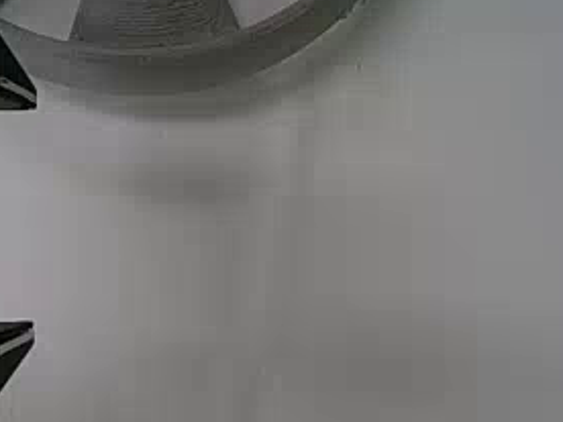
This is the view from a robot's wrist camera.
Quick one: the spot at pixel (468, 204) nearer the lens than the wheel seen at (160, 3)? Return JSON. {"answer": false}
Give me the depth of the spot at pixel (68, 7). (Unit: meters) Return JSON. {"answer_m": 0.228}
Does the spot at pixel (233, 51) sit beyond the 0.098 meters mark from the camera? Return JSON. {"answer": true}
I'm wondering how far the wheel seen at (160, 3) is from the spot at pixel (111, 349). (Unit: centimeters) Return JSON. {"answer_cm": 18.6}
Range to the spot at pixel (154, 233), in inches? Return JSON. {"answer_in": 9.2}
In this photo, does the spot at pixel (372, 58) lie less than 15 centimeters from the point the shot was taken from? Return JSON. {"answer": false}
